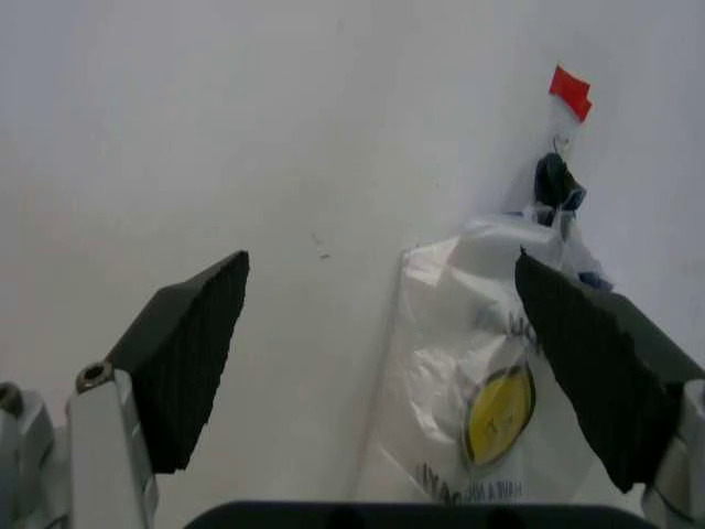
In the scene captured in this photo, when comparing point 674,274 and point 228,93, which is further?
point 674,274

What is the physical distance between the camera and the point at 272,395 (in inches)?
17.74

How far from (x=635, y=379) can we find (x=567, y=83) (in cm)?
44.4

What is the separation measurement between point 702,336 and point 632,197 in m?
0.220

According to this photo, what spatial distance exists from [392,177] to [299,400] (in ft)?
0.785

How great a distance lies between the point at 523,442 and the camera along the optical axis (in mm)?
482

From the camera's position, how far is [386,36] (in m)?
0.388

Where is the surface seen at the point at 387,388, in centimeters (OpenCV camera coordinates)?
(4.6, 11.0, 43.7)

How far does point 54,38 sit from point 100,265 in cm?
17.3

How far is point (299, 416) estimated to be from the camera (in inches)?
18.16

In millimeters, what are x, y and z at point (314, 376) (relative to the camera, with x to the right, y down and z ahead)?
(-45, 102, 454)

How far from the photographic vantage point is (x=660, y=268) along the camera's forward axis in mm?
497

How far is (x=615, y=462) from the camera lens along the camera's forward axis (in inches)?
3.26

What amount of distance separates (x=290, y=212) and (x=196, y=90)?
0.444 feet

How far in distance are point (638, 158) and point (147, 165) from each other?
598mm

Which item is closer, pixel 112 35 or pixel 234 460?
pixel 112 35

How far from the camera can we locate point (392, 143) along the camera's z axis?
41.2cm

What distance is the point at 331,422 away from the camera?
469 mm

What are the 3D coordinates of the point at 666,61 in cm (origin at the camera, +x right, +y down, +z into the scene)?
(39.3, -19.3, 43.8)

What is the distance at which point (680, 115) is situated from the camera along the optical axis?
455 millimetres
